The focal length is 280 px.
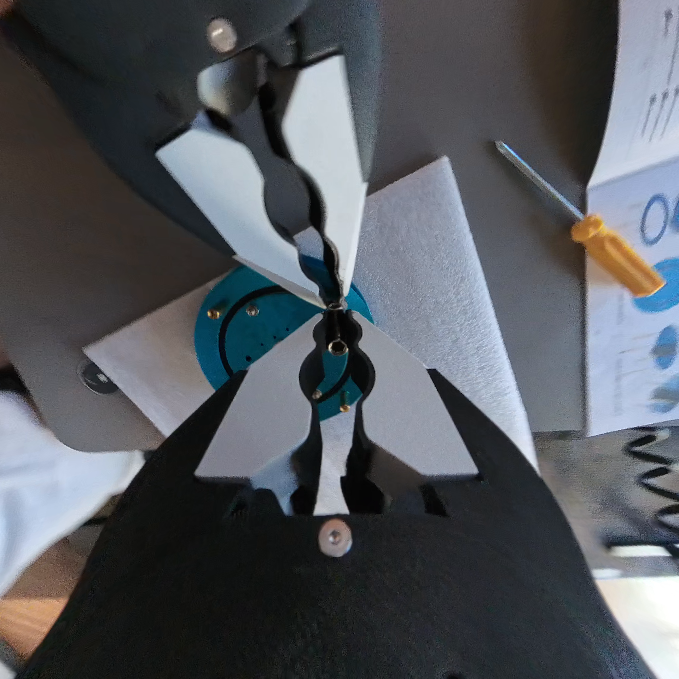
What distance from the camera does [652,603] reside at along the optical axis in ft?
5.314

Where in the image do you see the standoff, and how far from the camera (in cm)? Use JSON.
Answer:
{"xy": [336, 340], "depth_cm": 13.7}

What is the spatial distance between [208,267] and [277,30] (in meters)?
0.142

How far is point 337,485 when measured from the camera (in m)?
0.278

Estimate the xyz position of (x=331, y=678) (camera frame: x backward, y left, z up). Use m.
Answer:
(-0.037, 0.001, -0.044)

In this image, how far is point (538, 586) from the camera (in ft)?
0.146

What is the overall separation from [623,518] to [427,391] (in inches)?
78.34

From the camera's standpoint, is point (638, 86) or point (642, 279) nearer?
point (638, 86)

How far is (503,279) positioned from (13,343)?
0.364m

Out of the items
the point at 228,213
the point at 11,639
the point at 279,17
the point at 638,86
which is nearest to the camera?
the point at 279,17

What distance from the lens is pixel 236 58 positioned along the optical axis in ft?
0.308

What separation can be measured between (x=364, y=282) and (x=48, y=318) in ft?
0.754

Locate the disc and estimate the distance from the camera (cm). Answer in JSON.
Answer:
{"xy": [257, 330], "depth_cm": 18.3}

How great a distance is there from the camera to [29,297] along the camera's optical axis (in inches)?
7.89

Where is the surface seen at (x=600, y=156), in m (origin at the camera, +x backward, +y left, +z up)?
(-0.164, -0.151, 0.106)

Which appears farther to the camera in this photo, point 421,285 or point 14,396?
point 14,396

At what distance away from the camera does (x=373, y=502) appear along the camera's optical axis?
0.879ft

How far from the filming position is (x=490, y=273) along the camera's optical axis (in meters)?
0.199

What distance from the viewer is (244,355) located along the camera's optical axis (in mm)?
191
